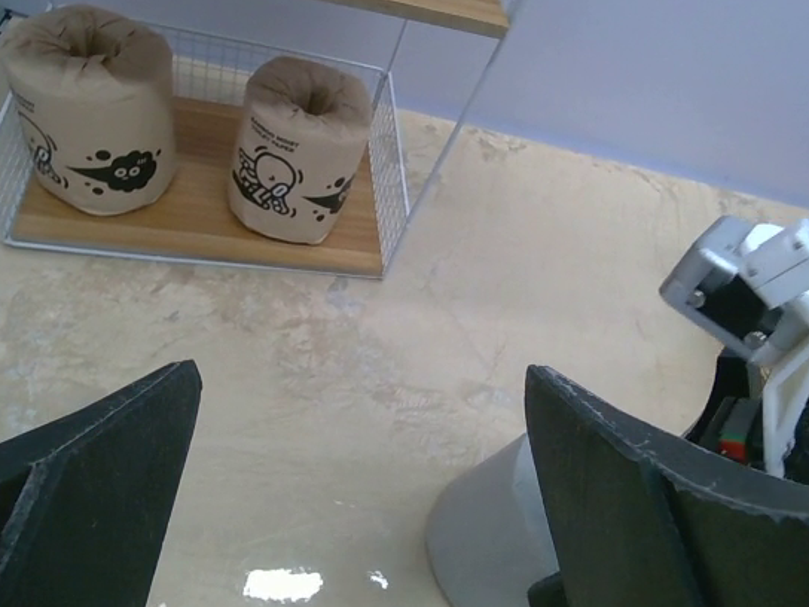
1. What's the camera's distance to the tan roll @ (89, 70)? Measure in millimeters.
370 mm
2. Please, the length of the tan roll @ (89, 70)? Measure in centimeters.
14.7 cm
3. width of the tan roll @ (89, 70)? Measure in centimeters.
10.3 cm
